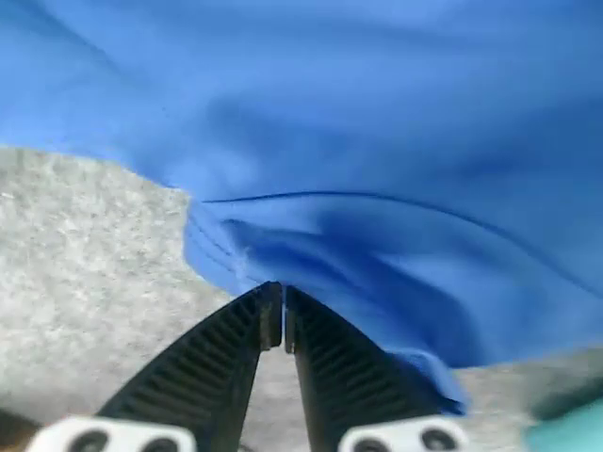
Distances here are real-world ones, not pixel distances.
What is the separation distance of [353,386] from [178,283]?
0.098m

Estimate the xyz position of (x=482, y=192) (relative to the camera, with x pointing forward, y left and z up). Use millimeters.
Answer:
(126, -51, 10)

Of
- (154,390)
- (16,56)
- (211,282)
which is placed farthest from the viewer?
(211,282)

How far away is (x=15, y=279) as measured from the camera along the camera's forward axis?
17.2cm

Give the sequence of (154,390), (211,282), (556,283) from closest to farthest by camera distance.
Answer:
(154,390) < (556,283) < (211,282)

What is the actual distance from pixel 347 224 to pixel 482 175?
42mm

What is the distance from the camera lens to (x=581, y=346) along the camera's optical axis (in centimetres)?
16.1

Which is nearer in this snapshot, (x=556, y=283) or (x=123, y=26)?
(x=123, y=26)

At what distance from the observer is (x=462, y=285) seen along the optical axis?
139mm

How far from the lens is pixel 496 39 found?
0.362 feet

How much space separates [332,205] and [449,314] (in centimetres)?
5.6

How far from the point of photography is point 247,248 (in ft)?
0.451

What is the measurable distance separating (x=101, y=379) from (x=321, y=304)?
5.61 inches

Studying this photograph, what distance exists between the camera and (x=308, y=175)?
128 millimetres

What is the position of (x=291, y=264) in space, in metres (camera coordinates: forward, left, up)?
(0.138, 0.006, -0.012)

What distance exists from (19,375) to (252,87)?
0.634 ft

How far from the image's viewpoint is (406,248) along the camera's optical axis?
13.5cm

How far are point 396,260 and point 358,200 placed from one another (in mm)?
24

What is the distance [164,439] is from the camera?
0.235 ft

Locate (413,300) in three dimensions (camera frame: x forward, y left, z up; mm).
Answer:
(142, -34, -25)

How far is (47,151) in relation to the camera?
138mm

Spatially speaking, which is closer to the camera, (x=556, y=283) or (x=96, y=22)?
(x=96, y=22)

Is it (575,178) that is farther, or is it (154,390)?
(575,178)
